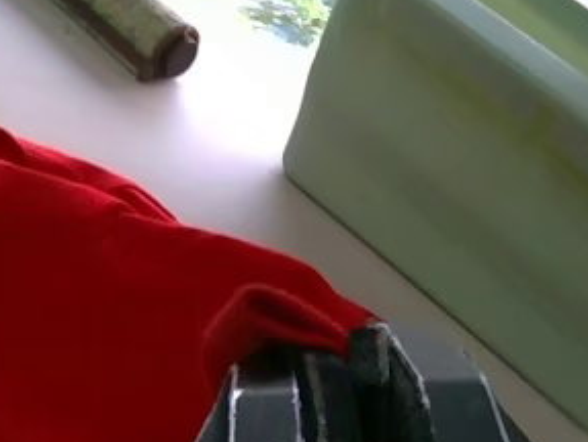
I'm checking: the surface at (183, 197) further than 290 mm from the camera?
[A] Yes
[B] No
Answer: [A]
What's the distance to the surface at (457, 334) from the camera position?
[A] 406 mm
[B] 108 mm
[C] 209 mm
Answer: [A]
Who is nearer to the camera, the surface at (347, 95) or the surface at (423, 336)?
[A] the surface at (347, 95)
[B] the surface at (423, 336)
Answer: [B]
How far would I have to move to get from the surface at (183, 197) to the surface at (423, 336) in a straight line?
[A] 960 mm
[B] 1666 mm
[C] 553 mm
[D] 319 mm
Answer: [D]
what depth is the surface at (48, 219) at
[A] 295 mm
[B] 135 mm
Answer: [A]
